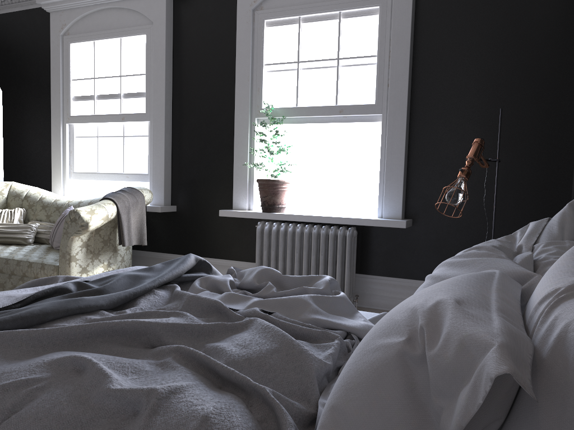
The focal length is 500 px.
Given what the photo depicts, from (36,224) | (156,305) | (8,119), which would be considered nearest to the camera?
(156,305)

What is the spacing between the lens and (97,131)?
6.30m

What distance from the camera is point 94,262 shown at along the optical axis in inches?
182

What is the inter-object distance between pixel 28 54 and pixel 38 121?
925 mm

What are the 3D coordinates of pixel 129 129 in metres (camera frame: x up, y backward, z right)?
(1.18, -6.10, -1.94)

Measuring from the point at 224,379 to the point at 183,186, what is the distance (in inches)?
185

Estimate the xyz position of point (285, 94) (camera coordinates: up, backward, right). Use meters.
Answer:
(1.36, -5.15, -0.02)

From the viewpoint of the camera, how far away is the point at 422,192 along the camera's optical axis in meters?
4.72

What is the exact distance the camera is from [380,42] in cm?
468

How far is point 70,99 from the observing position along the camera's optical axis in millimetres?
6376

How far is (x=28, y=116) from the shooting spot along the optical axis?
686 cm

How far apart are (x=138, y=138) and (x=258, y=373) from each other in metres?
5.16

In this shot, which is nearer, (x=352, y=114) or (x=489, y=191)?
(x=489, y=191)

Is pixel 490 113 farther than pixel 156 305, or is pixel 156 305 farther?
pixel 490 113

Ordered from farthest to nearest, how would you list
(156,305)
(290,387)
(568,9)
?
(568,9), (156,305), (290,387)

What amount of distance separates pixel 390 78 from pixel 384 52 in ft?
0.86

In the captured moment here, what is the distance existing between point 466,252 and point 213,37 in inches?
179

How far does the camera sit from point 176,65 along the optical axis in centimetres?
579

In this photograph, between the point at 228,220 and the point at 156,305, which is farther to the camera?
the point at 228,220

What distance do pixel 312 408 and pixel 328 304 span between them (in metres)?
0.72

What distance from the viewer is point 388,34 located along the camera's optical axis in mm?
4647

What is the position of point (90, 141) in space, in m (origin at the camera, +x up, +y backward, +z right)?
(1.07, -6.38, -2.52)

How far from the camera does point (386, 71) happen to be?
4.68 m
